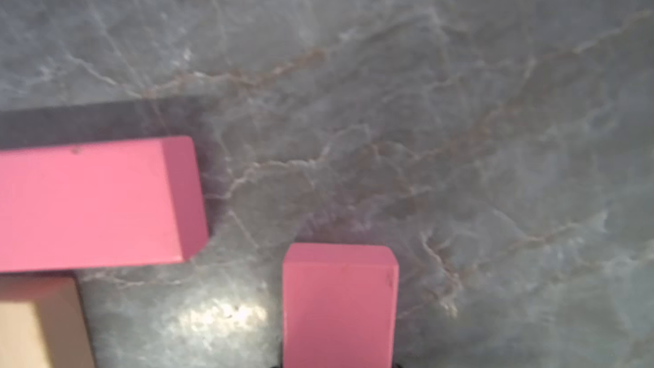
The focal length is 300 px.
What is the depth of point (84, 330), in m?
0.097
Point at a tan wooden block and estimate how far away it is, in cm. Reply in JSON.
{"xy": [12, 325], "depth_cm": 8.2}
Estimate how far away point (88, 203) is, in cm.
7.2
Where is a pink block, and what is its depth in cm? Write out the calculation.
Location: (93, 205)
Edge pixels: (60, 146), (70, 268)
Apparent span = √((70 − 60)² + (268 − 146)²) = 122 px
Physical span ≈ 2.8 cm
Depth = focal length × physical span / apparent span = 300 × 2.8 / 122 = 6.9 cm
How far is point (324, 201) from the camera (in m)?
0.085
